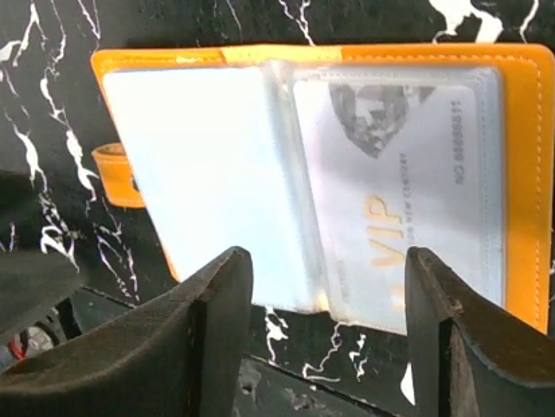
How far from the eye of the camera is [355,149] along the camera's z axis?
17.0cm

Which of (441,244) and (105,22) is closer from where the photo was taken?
(441,244)

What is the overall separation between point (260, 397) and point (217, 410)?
0.620ft

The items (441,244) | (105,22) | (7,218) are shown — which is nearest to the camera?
(441,244)

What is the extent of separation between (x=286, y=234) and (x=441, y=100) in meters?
0.076

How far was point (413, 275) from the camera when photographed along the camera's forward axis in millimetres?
126

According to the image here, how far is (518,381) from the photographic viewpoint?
54mm

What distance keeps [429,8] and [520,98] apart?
33 mm

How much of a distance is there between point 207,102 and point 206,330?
98 millimetres

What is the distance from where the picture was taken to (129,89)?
7.86 inches

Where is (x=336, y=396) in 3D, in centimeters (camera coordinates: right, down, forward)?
(2.7, 8.3, 26.0)

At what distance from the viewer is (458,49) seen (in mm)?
147

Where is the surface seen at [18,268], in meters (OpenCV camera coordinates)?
(-0.076, 0.018, 0.184)

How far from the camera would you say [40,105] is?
0.859 feet

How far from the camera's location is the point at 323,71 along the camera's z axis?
167 millimetres

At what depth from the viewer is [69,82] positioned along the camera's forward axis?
0.243 meters

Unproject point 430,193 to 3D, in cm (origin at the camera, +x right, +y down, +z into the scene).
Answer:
(4.4, -0.4, 16.4)

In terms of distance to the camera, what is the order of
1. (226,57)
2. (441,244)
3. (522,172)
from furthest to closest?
(226,57)
(441,244)
(522,172)

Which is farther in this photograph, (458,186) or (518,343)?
(458,186)

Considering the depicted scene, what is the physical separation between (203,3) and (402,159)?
3.19 inches

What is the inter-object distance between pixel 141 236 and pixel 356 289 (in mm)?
115

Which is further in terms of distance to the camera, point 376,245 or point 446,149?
point 376,245

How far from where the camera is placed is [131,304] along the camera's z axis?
313 mm
